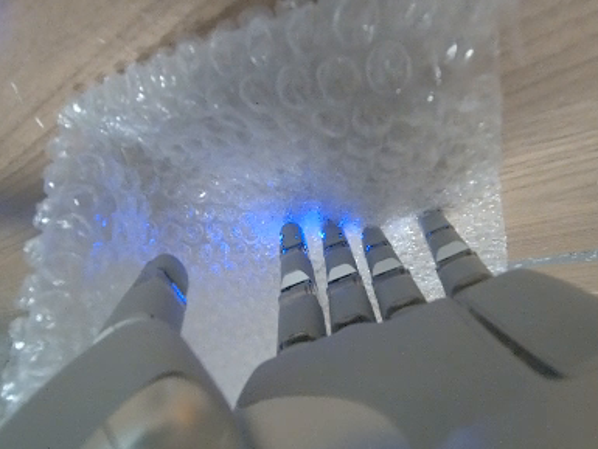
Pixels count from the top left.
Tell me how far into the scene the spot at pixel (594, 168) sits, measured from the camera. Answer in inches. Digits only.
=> 5.0
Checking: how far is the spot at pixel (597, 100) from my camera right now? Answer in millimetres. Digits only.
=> 101
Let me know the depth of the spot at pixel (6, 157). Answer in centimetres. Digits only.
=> 14.9
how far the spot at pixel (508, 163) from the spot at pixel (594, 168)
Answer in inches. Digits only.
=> 1.3
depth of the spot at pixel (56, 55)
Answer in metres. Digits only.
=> 0.106
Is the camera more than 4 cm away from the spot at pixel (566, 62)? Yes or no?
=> Yes.
